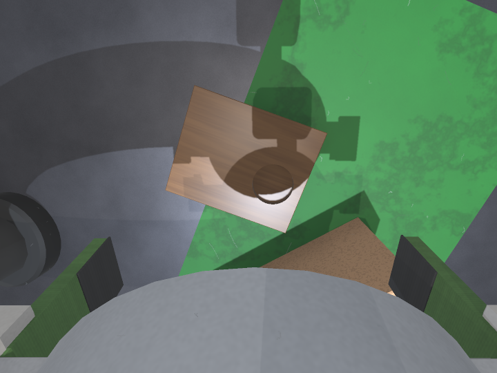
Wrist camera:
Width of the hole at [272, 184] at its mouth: 3.4 cm
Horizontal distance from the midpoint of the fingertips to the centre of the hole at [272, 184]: 0.9 cm
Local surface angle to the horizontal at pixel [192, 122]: 0 deg
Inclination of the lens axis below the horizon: 76 deg
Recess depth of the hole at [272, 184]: 0.6 cm
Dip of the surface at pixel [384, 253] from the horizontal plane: 90 deg
